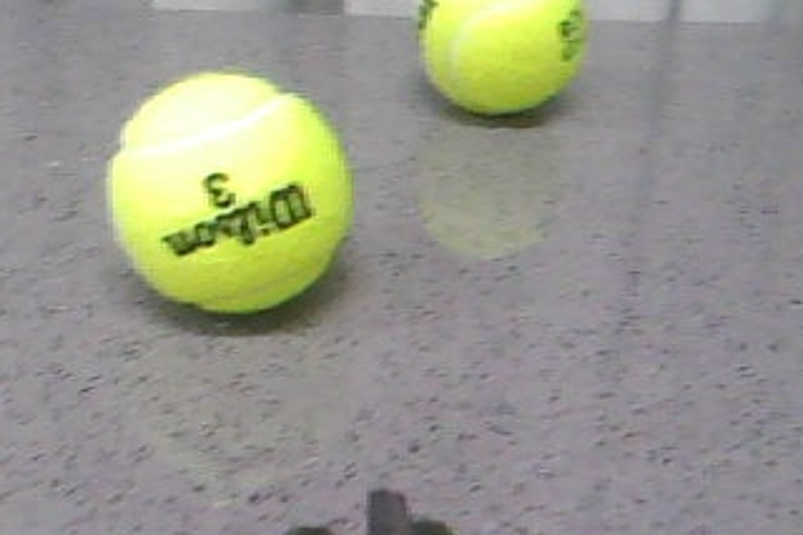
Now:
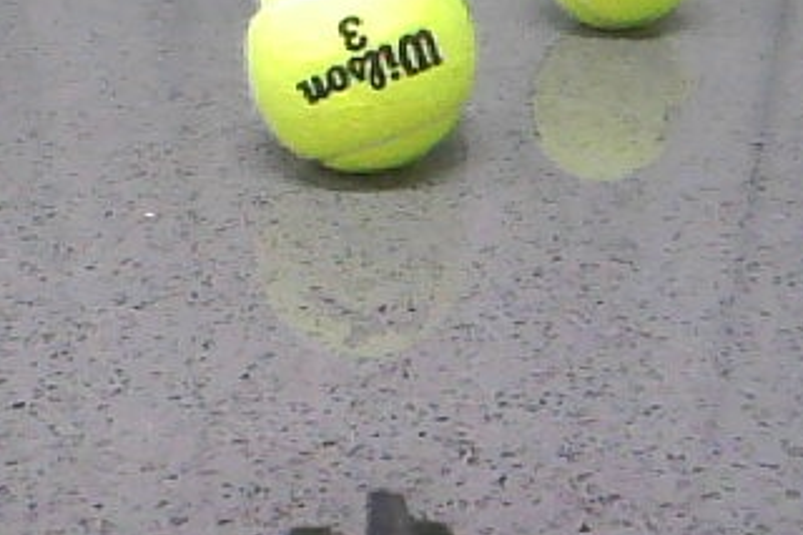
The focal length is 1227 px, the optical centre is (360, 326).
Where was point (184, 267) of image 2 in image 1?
[45, 444]
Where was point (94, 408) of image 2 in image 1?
out of view
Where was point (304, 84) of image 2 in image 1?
[170, 238]
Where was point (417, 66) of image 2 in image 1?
[288, 220]
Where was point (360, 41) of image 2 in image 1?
[227, 198]
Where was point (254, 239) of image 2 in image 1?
[120, 405]
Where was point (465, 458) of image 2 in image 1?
out of view
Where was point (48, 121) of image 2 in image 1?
out of view
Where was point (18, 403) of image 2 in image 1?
out of view
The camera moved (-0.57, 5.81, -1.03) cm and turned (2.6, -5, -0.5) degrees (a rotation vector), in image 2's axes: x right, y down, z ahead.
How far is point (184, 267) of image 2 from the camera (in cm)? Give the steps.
In image 1: (45, 444)
Lens distortion: small
With the camera's turn undone = (45, 444) rotated by (-2.6, 5, 0.5) degrees = (154, 496)
Parallax in y = 496 − 267 = 229 px
Pixels from centre = 496 − 326 = 170 px
Depth = (focal length × move down − pixels from centre × move ahead) ÷ parallax = (1227 × 5.81 − 170 × (-1.03)) ÷ 229 = (7128.87 − (-175.1)) ÷ 229 = 7303.97 ÷ 229 = 31.9 cm
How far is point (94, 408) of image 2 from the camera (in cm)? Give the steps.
In image 1: out of view, so can't triangulate
Depth by eye ≈ 26.1 cm
